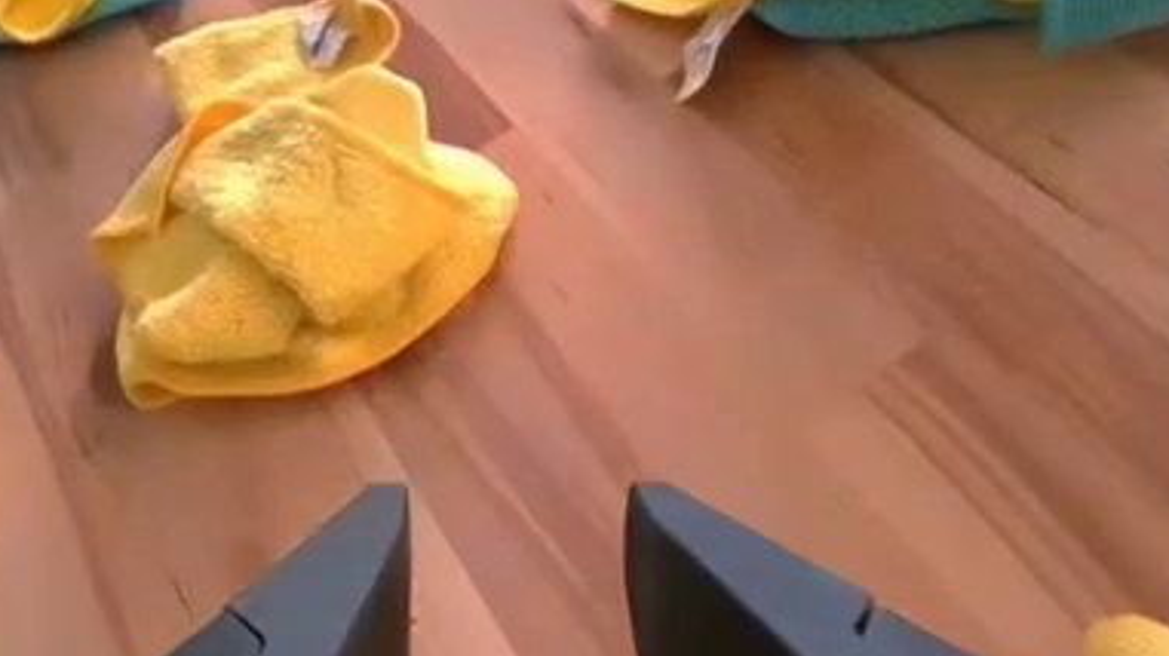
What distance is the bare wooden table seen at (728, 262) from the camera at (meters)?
0.272m or so.

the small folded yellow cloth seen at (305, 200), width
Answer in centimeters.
Just about 12.8cm.

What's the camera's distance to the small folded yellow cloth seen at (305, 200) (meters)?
I'd estimate 0.277m.

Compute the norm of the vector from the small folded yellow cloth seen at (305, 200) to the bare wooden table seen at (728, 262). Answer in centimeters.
Approximately 11.8cm.

